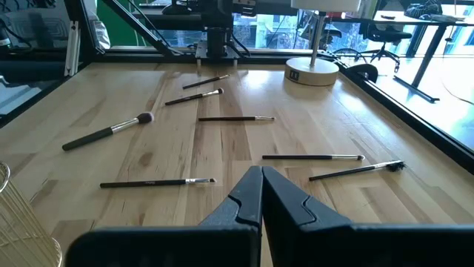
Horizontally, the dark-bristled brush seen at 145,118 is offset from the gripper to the left.
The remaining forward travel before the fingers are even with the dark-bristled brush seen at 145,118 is 30.6 centimetres.
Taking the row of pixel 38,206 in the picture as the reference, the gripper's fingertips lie above it.
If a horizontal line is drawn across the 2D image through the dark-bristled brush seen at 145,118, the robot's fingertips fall below it.
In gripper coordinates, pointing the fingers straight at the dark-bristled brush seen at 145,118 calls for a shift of 17.9 centimetres left and 6.6 centimetres down.
